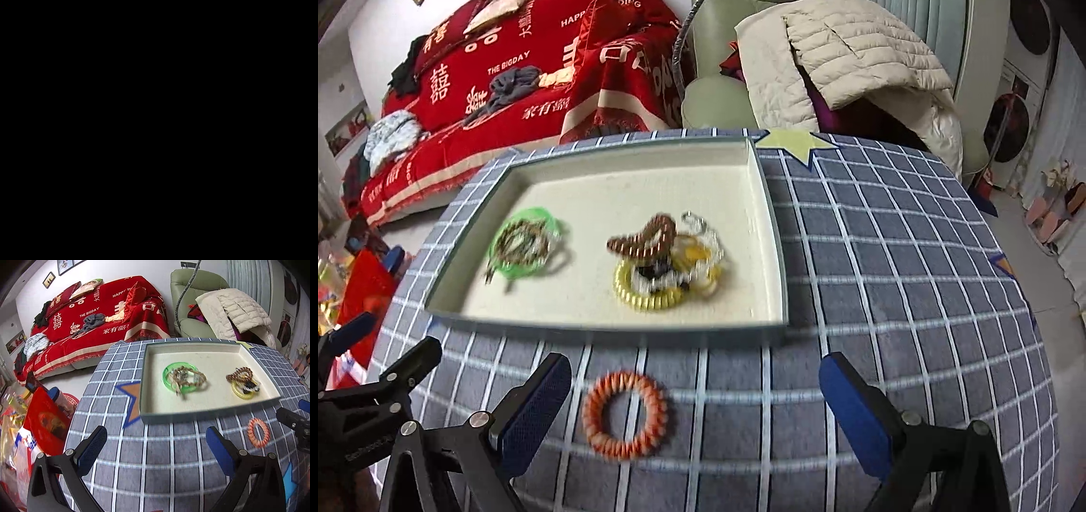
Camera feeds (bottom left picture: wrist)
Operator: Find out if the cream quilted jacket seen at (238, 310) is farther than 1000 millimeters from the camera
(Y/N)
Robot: N
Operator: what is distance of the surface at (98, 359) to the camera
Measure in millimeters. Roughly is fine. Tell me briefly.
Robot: That's 1001 millimeters.
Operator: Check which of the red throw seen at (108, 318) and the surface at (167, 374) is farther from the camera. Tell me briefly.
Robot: It would be the red throw seen at (108, 318).
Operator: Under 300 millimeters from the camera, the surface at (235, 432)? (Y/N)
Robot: Y
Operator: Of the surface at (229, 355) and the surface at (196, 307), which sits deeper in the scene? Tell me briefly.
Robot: The surface at (196, 307) is deeper.
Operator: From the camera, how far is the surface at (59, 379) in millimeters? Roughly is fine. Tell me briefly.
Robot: Looks like 1230 millimeters.
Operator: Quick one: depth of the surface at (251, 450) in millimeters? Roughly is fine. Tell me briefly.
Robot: 128 millimeters, roughly.
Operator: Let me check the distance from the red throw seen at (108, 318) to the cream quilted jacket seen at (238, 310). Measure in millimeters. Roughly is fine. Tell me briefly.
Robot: Looks like 1222 millimeters.
